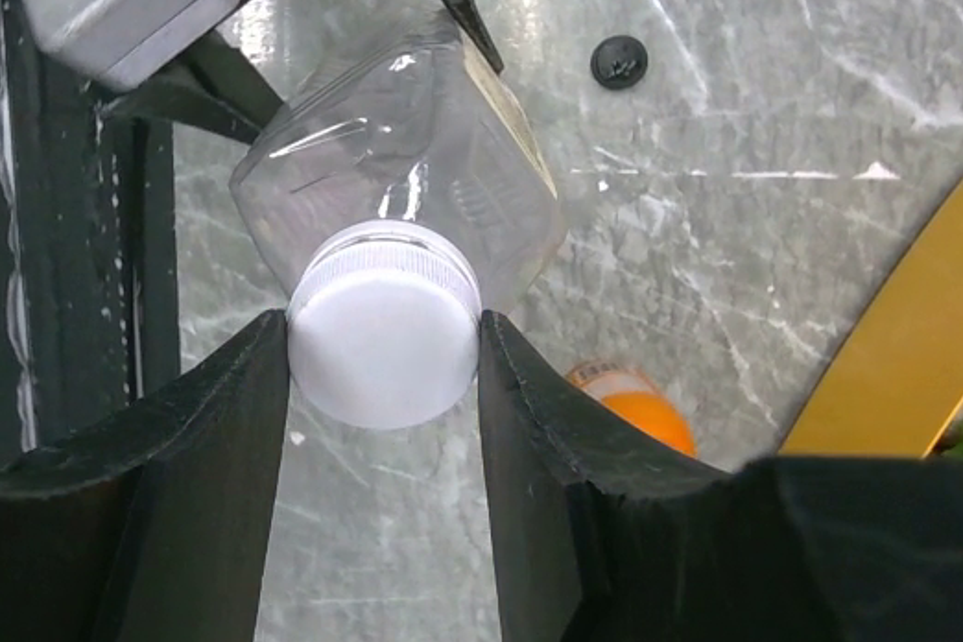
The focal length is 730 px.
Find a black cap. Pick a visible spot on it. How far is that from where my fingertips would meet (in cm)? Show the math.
Where the fingertips would meet: pixel (382, 329), depth ≈ 14.9 cm
Black cap: pixel (622, 58), depth ≈ 40.8 cm
Forward = object depth − fingertip depth = 40.8 − 14.9 = 25.9 cm
Right of the fingertips ≈ 12.6 cm
Down from the fingertips ≈ -12.1 cm
Total distance = √(forward² + right² + down²) = √(25.9² + 12.6² + (-12.1)²) = 31.2 cm
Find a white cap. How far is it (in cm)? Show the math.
Location: (384, 312)
Edges: (376, 427), (390, 222)
Apparent size = √((390 − 376)² + (427 − 222)²) = 205 px
Physical size ≈ 4.4 cm
Distance from the camera = focal length × physical size ÷ apparent size = 730 × 4.4 ÷ 205 = 15.7 cm
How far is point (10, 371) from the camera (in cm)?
45.1
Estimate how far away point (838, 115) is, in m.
0.420
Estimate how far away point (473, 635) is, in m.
0.480
